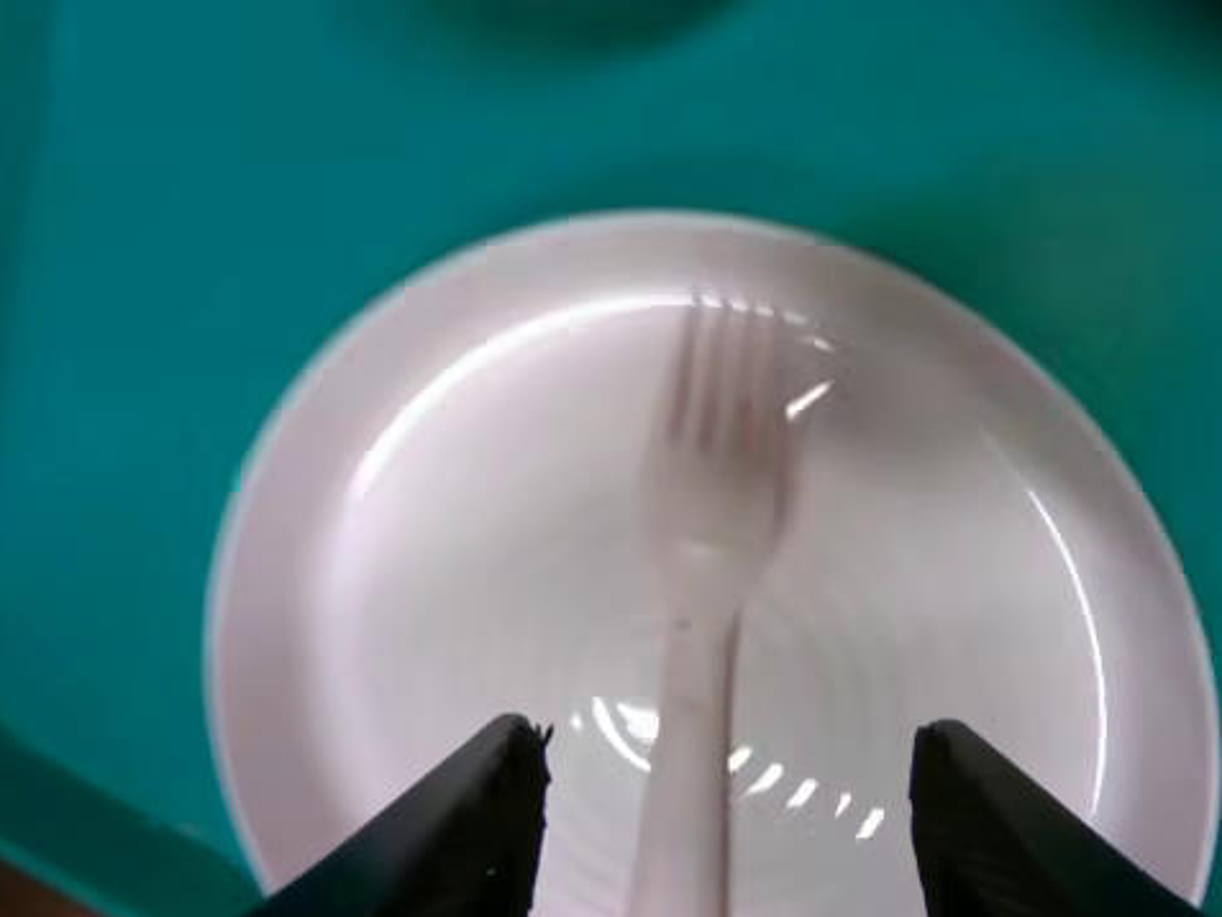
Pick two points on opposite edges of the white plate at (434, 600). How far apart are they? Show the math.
Real size ~ 17.5 cm
Edge pixels: (216, 567), (1177, 567)
Size in the image = 1177 - 216 = 961 px
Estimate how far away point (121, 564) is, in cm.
19.5
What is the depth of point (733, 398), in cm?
15.0
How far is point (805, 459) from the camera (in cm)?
15.0
